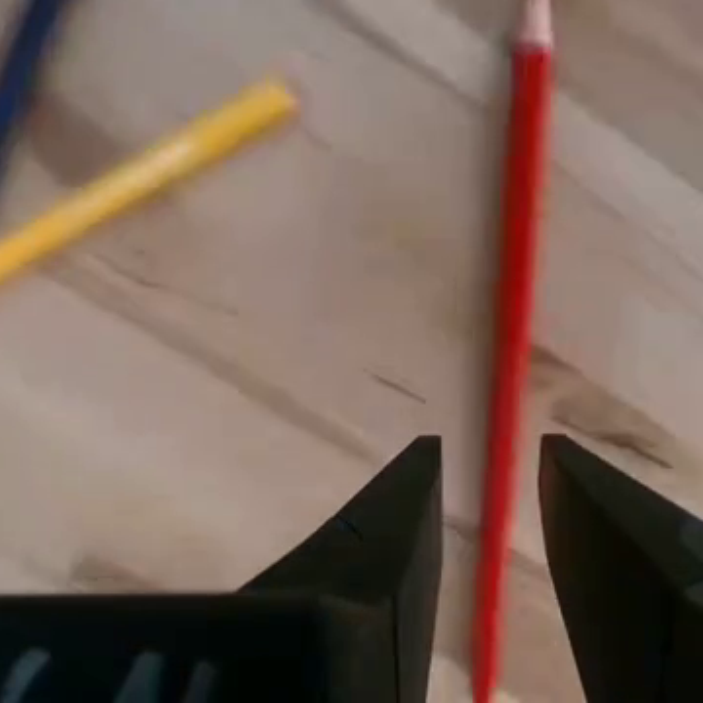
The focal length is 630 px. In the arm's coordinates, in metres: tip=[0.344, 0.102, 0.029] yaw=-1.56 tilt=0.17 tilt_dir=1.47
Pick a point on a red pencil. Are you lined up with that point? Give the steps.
Red pencil: at (514, 276)
Where the gripper would land: (510, 383)
Offset right in the image ≈ -0.001 m
Offset up in the image ≈ 0.025 m
Image right, in the arm's axes = (cos(yaw), sin(yaw)) = (cos(-1.56), sin(-1.56)) = (0.011, -1.000)
Image up, in the arm's axes = (-sin(yaw), cos(yaw)) = (1.000, 0.011)
Move = offset right · image right + offset up · image up = -0.001 · (0.011, -1.000) + 0.025 · (1.000, 0.011) = (0.025, 0.001) m
New position = tip + move = (0.344, 0.102) + (0.025, 0.001) = (0.369, 0.103) m
Distance to move = √(0.025² + 0.001²) = 0.025 m
Lined up (within 0.02 m)? 0.025 ≥ 0.02, so no
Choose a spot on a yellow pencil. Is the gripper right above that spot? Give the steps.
Yellow pencil: at (57, 217)
Where the gripper would land: (510, 383)
Offset right in the image ≈ -0.102 m
Offset up in the image ≈ 0.036 m
Image right, in the arm's axes = (cos(yaw), sin(yaw)) = (cos(-1.56), sin(-1.56)) = (0.011, -1.000)
Image up, in the arm's axes = (-sin(yaw), cos(yaw)) = (1.000, 0.011)
Move = offset right · image right + offset up · image up = -0.102 · (0.011, -1.000) + 0.036 · (1.000, 0.011) = (0.035, 0.102) m
New position = tip + move = (0.344, 0.102) + (0.035, 0.102) = (0.379, 0.204) m
Distance to move = √(0.035² + 0.102²) = 0.108 m
Lined up (within 0.02 m)? 0.108 ≥ 0.02, so no
